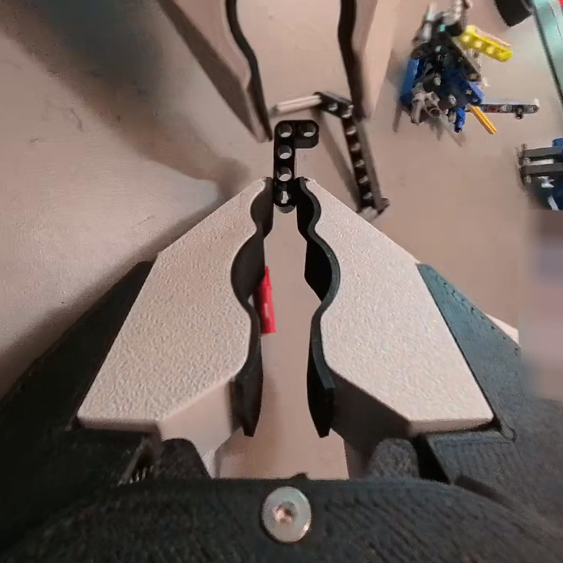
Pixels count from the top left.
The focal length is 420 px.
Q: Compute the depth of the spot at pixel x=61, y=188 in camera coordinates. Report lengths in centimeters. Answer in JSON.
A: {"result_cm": 11.8}
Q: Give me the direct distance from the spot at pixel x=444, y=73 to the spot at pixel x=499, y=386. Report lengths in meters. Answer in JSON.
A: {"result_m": 0.227}
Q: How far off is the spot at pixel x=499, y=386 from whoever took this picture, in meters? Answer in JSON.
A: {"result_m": 0.071}
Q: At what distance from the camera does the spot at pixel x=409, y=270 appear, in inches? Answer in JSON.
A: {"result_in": 3.7}
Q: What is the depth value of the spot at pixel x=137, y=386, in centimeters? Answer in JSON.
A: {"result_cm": 7.2}
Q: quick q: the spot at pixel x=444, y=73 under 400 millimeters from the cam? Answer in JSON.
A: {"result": true}
